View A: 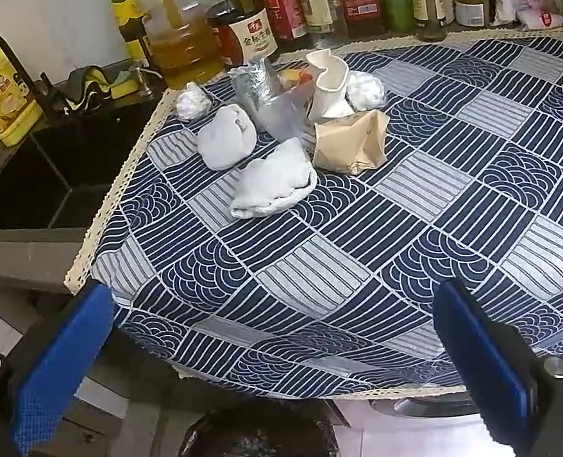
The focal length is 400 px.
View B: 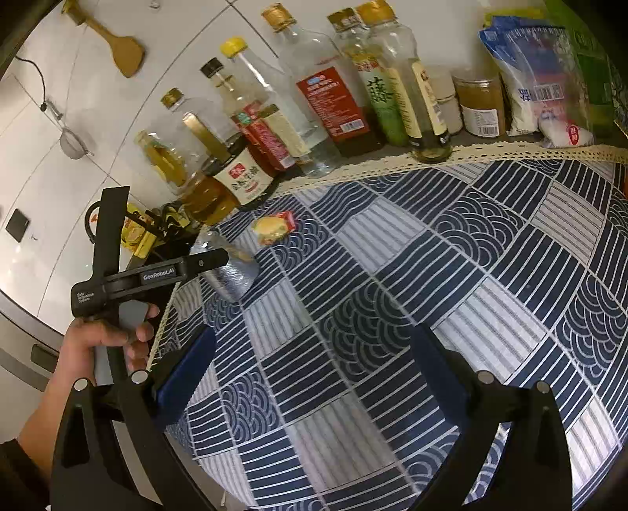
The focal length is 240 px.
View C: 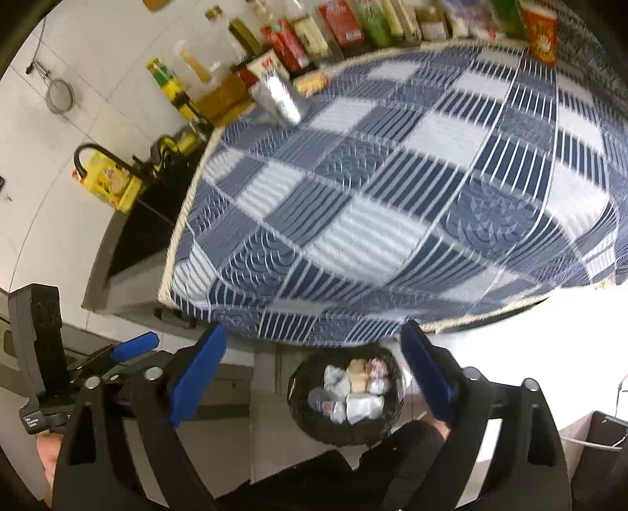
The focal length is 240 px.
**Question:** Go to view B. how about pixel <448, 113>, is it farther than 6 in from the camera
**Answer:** yes

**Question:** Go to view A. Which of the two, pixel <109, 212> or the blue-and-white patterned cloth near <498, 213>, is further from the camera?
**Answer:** pixel <109, 212>

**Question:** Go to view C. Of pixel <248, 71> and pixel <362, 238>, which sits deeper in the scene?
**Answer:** pixel <248, 71>

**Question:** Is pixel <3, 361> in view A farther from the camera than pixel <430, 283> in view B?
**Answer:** no

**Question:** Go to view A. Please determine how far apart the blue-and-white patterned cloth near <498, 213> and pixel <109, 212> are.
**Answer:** 17.5 in

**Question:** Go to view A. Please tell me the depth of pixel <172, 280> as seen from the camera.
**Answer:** 15.0 in

